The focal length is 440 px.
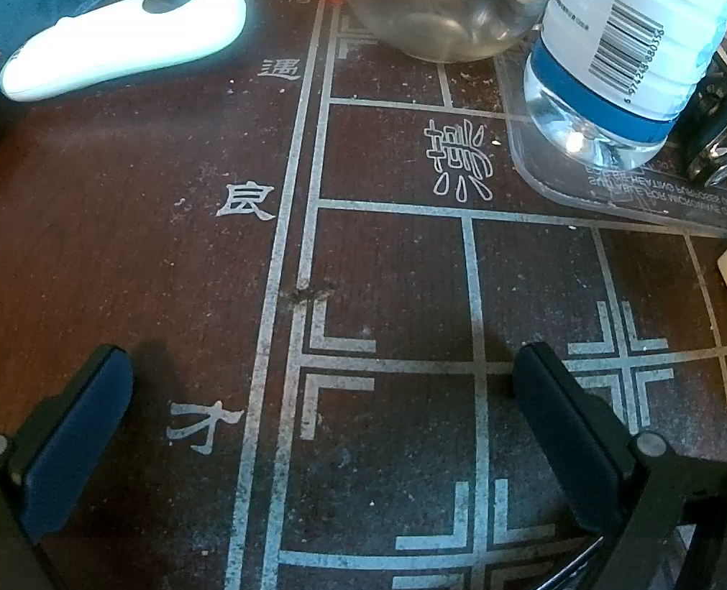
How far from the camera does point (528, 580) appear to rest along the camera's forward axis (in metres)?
0.088

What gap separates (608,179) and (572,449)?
11.2 cm

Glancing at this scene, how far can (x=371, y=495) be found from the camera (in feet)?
0.318

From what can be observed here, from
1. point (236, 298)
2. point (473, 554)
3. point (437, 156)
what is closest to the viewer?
point (473, 554)

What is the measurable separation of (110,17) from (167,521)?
19.0cm

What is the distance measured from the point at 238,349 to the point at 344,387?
29 millimetres

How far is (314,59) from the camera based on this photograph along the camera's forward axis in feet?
0.536

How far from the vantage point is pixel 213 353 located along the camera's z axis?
109 mm

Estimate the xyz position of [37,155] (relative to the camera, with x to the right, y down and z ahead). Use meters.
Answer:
(-0.129, -0.051, 0.133)

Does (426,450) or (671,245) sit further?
(671,245)

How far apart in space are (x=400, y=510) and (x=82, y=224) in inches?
4.99

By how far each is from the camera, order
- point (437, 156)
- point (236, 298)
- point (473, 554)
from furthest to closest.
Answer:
point (437, 156), point (236, 298), point (473, 554)

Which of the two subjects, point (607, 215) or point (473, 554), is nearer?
point (473, 554)

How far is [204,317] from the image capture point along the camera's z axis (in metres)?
0.113

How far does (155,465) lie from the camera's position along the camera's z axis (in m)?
0.094

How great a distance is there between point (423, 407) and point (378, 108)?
0.107 meters

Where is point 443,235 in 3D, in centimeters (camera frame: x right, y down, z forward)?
(2.4, -1.7, 13.0)

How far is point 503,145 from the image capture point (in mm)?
149

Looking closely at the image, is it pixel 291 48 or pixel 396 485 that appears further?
pixel 291 48

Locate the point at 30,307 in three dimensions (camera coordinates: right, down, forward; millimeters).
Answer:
(-101, 8, 108)

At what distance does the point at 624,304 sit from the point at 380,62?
13.2 centimetres

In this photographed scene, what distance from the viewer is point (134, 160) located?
0.439ft

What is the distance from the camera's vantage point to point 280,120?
146 millimetres
